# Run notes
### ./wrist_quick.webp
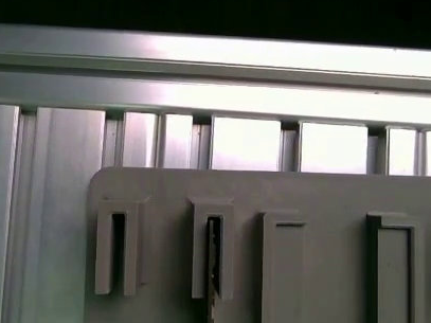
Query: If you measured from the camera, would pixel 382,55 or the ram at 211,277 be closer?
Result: The ram at 211,277, by the look of it.
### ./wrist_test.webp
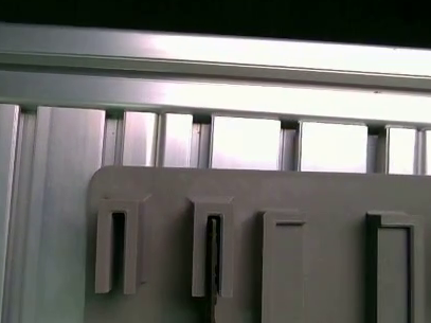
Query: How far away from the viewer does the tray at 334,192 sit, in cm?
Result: I'd estimate 18.5cm.
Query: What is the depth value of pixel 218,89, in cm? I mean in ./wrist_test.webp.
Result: It's about 19.0cm away.
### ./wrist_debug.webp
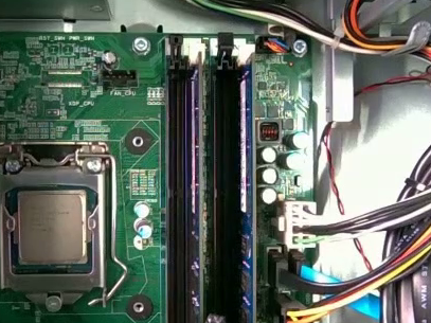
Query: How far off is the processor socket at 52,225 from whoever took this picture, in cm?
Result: Looks like 17.7cm.
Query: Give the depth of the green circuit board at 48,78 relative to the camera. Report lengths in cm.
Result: Estimated at 18.4cm.
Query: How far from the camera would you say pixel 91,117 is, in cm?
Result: The camera is 18.6cm from pixel 91,117.
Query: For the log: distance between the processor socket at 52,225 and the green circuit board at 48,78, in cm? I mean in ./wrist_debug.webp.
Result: Approximately 6.6cm.
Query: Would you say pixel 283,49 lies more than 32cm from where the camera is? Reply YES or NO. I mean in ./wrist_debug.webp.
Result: NO
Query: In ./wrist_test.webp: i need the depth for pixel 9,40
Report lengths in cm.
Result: Its depth is about 18.0cm.
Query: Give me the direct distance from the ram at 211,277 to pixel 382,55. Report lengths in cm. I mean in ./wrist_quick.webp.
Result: Roughly 12.6cm in a straight line.
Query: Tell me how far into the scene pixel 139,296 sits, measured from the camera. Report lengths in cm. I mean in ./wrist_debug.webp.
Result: The camera is 18.5cm from pixel 139,296.
